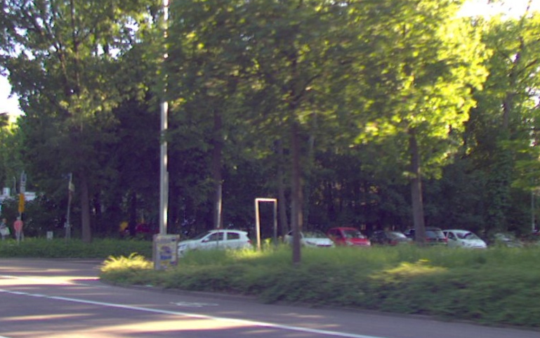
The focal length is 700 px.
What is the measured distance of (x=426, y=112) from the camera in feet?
46.7

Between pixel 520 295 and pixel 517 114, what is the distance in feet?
129

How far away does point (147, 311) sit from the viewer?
39.3 feet

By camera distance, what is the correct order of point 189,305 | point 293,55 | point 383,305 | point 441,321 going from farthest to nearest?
point 293,55, point 189,305, point 383,305, point 441,321

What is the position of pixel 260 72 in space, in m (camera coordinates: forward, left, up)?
(15.77, 0.25, 2.09)

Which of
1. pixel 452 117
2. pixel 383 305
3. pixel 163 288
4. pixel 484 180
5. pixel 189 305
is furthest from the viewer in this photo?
pixel 484 180

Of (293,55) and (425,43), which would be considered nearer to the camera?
(425,43)

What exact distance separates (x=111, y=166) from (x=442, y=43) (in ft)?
97.9

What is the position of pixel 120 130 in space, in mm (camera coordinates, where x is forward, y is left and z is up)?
(42650, 9279, 2327)

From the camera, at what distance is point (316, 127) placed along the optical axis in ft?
57.4

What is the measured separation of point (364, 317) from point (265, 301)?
253cm

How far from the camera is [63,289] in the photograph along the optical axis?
1668 cm

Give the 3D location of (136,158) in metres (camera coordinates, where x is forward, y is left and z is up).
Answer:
(40.97, 7.95, 0.63)

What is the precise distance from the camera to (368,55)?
42.7 feet

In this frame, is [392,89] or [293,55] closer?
[392,89]

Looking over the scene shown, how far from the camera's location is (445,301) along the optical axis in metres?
12.2

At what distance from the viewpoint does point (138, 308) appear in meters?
12.5

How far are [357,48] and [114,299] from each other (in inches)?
271

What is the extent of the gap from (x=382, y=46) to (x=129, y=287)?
27.4 ft

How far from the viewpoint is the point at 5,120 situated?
44774 mm

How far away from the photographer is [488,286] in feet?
39.1

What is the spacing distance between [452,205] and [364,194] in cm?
617

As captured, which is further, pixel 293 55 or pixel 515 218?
pixel 515 218
